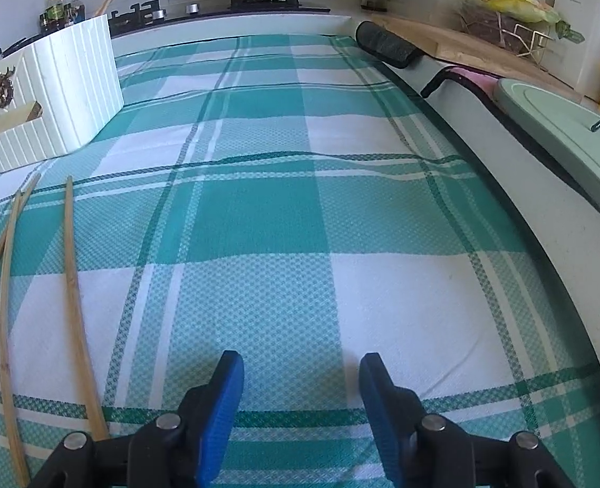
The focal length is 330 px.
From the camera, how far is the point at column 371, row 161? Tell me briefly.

It's roughly 225 mm from the lens.

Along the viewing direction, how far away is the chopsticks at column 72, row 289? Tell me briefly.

That's 141 mm.

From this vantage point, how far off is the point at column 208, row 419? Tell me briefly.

It's roughly 74 mm from the lens.

